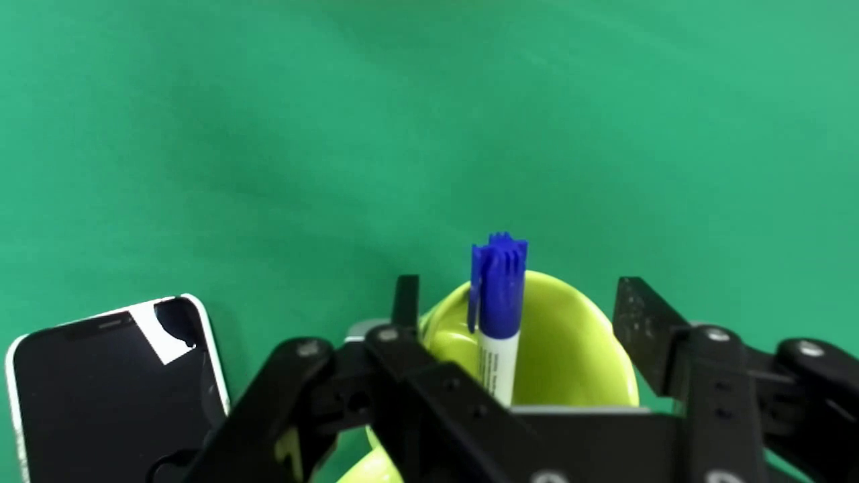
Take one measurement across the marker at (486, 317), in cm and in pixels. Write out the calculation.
True size: about 1.9 cm
Opposite edges: (467, 316), (520, 320)
Size in the image = sqrt((520 - 467)^2 + (320 - 316)^2) = 53 px
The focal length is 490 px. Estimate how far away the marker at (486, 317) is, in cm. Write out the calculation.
Distance from the camera = focal length * true size / size in the image = 490 * 1.9 / 53 = 17.6 cm
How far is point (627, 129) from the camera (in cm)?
37.3
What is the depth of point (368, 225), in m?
0.277
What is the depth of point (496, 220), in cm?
30.6
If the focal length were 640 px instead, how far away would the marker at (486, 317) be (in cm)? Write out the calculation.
Distance from the camera = focal length * true size / size in the image = 640 * 1.9 / 53 = 22.9 cm
